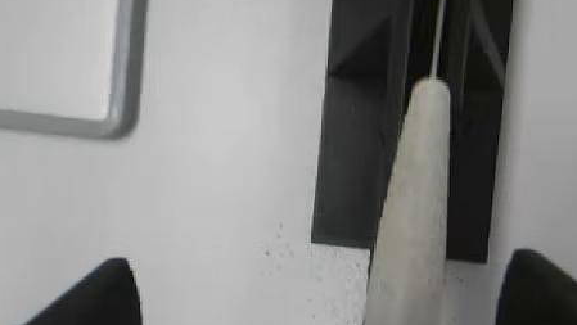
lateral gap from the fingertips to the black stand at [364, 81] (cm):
right 2.2
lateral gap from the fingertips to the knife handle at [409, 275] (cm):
right 2.0
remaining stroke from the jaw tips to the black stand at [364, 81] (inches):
6.8
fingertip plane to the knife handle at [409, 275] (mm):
21
